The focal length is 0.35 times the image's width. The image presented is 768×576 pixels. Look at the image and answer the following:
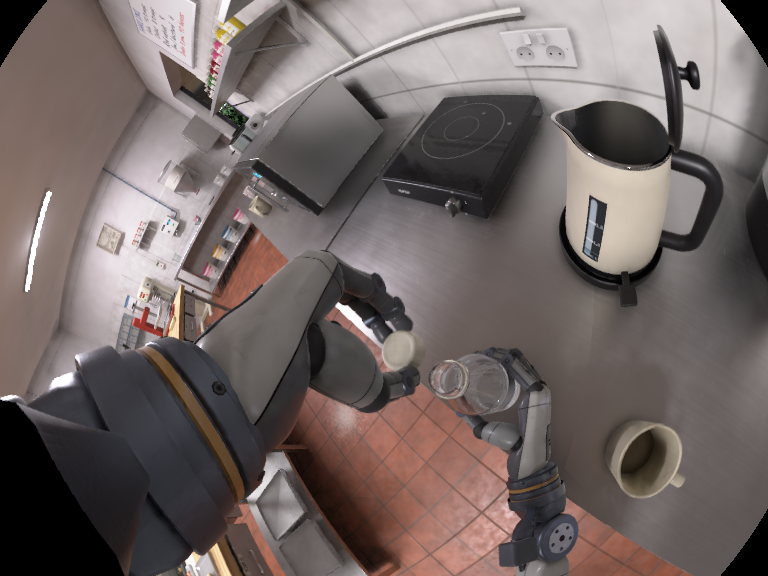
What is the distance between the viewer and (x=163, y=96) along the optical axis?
214.8 cm

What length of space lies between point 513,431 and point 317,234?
74.7cm

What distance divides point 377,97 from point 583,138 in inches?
31.15

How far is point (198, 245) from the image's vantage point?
3.843 metres

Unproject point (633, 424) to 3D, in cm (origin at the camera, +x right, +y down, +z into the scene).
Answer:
(28.8, 15.8, 18.2)

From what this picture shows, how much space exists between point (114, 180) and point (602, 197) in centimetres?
524.8

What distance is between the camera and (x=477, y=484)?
96.6 cm

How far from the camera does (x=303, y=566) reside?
3.135 ft

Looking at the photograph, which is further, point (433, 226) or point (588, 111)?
point (433, 226)

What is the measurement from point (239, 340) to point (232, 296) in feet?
13.575

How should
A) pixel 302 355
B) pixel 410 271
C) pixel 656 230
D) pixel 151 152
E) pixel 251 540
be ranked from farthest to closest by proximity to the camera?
1. pixel 151 152
2. pixel 251 540
3. pixel 410 271
4. pixel 656 230
5. pixel 302 355

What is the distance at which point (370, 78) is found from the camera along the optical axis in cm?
69.4

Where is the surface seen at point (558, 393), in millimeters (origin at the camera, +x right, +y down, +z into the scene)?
(237, 143, 289)

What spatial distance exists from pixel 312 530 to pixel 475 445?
1077 millimetres

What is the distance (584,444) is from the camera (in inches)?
9.32

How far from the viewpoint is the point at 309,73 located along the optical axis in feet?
2.621

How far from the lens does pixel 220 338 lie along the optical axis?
71 mm

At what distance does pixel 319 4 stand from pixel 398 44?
276 mm

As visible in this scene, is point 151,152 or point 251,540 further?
point 151,152

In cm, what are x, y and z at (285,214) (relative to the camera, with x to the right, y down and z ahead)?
(-41.8, -31.2, 105.1)

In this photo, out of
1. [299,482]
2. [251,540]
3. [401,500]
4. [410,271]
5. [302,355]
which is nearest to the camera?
[302,355]

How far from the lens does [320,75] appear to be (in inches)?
31.00

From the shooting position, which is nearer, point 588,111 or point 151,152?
point 588,111
